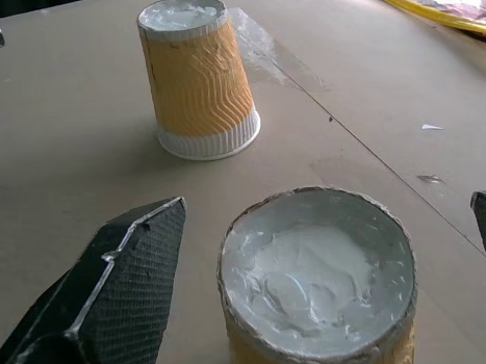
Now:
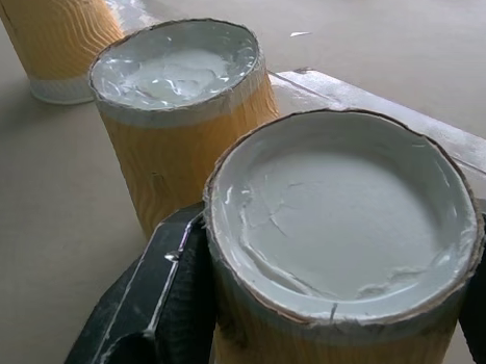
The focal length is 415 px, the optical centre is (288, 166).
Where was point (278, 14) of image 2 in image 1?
[412, 95]
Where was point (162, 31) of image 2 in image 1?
[304, 193]
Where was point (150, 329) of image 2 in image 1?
on the gripper
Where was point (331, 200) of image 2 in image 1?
out of view
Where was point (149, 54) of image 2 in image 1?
[286, 223]
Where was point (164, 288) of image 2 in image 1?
on the gripper
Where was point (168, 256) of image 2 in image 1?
on the gripper
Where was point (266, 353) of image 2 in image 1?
on the gripper
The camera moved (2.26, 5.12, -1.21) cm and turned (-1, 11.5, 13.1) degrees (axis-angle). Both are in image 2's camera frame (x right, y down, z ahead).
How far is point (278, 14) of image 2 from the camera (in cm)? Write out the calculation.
Match in image 1: (412, 95)
Lens distortion: small
Without the rotation = (412, 95) rotated by (1, -11.5, -13.1) degrees = (307, 74)
Parallax in y = 74 − 14 = 60 px
Pixels from centre = 74 − 166 = -92 px
Depth = (focal length × move down − pixels from centre × move ahead) ÷ parallax = (415 × 5.12 − (-92) × (-1.21)) ÷ 60 = (2124.8 − 111.32) ÷ 60 = 2013.48 ÷ 60 = 33.6 cm
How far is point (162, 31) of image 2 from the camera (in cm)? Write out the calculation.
Match in image 1: (304, 193)
Lens distortion: small
Without the rotation = (304, 193) rotated by (1, -11.5, -13.1) degrees = (226, 191)
Parallax in y = 191 − 31 = 160 px
Pixels from centre = 191 − 166 = 25 px
Depth = (focal length × move down − pixels from centre × move ahead) ÷ parallax = (415 × 5.12 − 25 × (-1.21)) ÷ 160 = (2124.8 − (-30.25)) ÷ 160 = 2155.05 ÷ 160 = 13.5 cm
